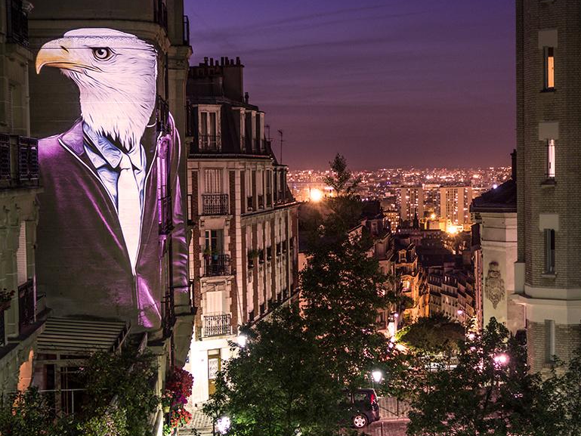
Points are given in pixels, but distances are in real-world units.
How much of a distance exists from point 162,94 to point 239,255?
2219 cm

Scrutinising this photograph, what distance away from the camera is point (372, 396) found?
142 feet

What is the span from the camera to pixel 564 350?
105 ft

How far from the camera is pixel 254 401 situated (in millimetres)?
25909

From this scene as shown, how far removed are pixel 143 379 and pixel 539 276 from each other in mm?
18798

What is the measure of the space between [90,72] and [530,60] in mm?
15202

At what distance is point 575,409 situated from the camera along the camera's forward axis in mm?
22892

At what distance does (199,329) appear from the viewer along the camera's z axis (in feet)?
169

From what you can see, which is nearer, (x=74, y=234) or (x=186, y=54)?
(x=74, y=234)

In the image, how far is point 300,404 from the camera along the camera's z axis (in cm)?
2699

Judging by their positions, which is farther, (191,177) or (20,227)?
(191,177)

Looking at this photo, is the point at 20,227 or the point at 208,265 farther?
the point at 208,265

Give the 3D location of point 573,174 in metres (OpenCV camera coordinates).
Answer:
(9.81, -1.52, 32.43)

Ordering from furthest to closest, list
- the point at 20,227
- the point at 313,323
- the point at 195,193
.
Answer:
the point at 195,193 → the point at 313,323 → the point at 20,227

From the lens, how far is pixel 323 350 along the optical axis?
42669 mm

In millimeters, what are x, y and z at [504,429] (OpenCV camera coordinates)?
(5172, 5118, 22701)

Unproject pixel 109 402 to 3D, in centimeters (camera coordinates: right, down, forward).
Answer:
(-342, 348, 1790)

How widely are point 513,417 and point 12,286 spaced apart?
1203cm

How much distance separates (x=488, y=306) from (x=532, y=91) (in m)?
17.2

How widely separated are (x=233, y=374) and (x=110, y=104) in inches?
359

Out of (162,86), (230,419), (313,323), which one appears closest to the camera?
(230,419)

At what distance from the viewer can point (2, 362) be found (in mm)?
17744

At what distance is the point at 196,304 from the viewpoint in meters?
50.2
